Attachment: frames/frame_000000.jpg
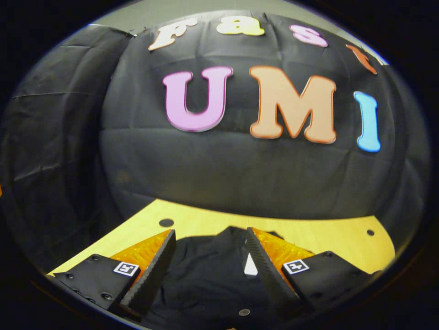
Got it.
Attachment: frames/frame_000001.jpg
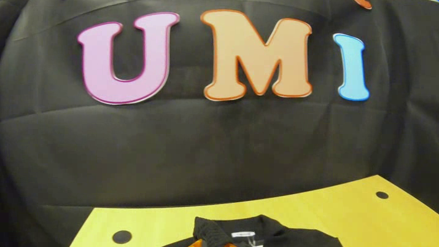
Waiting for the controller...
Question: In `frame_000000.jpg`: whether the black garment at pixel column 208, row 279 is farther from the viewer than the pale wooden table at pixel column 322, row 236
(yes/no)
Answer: No

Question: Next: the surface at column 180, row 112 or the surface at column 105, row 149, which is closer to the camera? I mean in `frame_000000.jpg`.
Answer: surface at column 180, row 112

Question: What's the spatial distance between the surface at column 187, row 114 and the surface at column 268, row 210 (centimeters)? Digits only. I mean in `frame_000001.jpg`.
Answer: 37.5

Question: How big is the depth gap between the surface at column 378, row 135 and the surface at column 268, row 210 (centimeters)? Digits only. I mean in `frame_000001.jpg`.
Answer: 11.0

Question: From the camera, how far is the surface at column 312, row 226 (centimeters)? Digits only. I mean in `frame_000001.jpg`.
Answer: 38.8

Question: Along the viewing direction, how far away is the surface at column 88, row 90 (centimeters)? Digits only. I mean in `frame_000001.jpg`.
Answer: 46.6

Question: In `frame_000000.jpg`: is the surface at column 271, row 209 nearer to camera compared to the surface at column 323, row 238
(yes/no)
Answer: No

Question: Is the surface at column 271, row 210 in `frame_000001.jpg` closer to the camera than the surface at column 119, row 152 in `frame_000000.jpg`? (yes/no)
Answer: Yes

